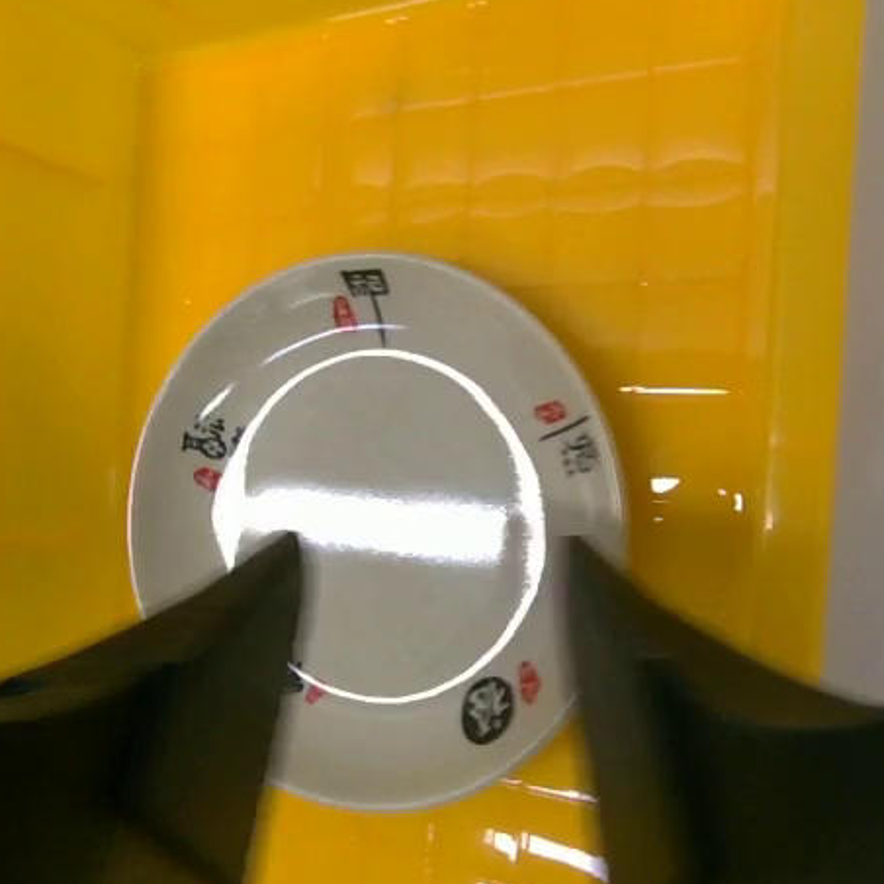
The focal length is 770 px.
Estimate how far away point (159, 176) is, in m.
0.267
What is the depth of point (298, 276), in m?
0.212
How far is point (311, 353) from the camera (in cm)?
22.3
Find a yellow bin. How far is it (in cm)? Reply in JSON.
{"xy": [628, 155], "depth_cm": 19.9}
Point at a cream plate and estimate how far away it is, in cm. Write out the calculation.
Pixel: (376, 407)
Opposite edges: (223, 312), (549, 735)
Size in pixels = sqrt((549 - 223)**2 + (735 - 312)**2) = 534 px
Physical size ~ 14.7 cm
Distance = focal length * physical size / size in pixels = 770 * 14.7 / 534 = 21.2 cm
